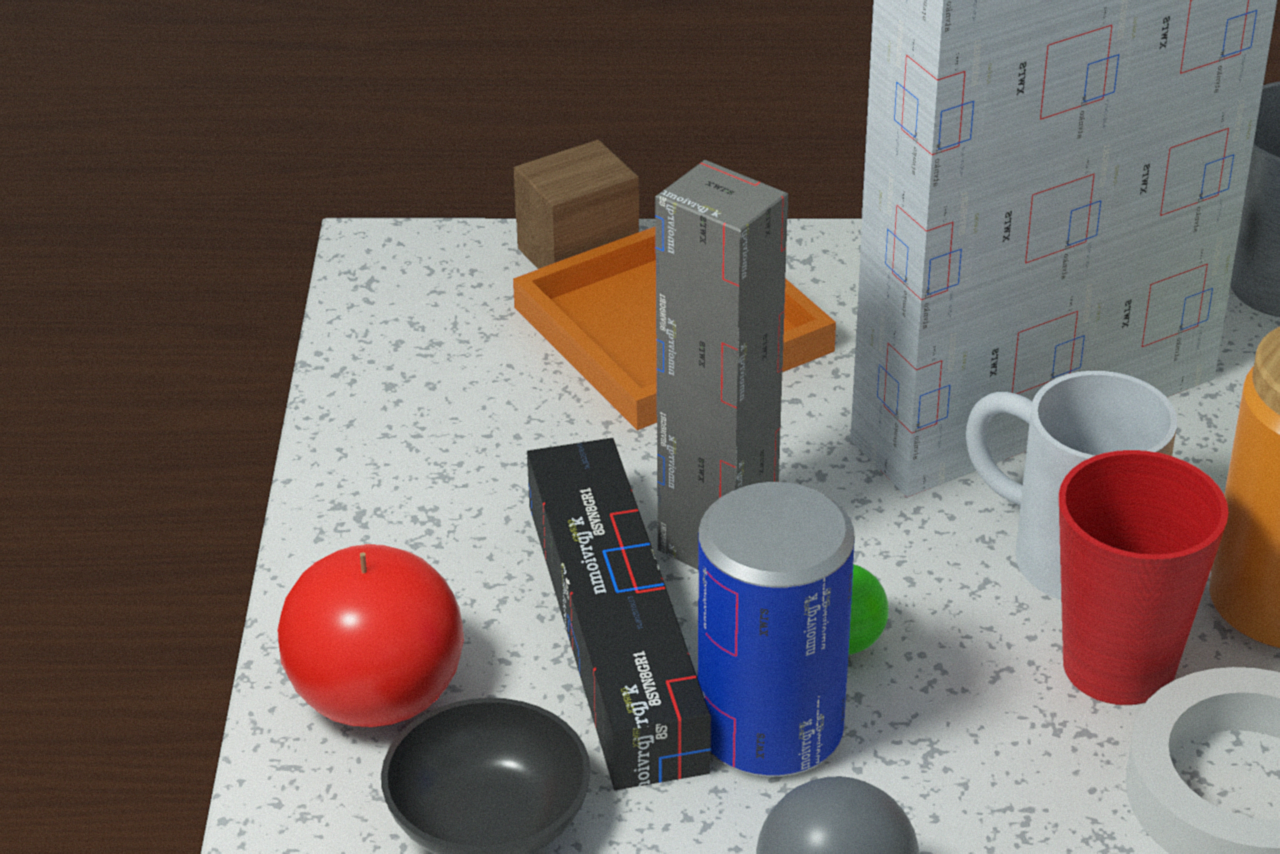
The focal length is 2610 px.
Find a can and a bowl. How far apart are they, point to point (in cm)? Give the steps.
Can: at (774, 626), depth ≈ 109.4 cm
Bowl: at (486, 777), depth ≈ 115.3 cm
Offset in the image plane ≈ 14.3 cm
Depth offset = 115.3 − 109.4 = 5.9 cm
Distance = √(offset in the image plane² + depth offset²) = √(14.3² + 5.9²) = 15.5 cm
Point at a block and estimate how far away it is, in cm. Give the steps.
Pixel: (574, 203)
Opposite edges: (516, 221), (638, 180)
Apparent size = √((638 − 516)² + (221 − 180)²) = 129 px
Actual size ≈ 7.4 cm
Depth = focal length × actual size / apparent size = 2610 × 7.4 / 129 = 149.7 cm
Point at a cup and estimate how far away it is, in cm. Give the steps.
Pixel: (1129, 592)
Opposite edges: (1141, 450), (1148, 698)
Apparent size = √((1148 − 1141)² + (698 − 450)²) = 248 px
Actual size ≈ 11.3 cm
Depth = focal length × actual size / apparent size = 2610 × 11.3 / 248 = 118.9 cm
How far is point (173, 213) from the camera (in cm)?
270.6
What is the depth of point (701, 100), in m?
2.868
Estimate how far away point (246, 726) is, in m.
1.184
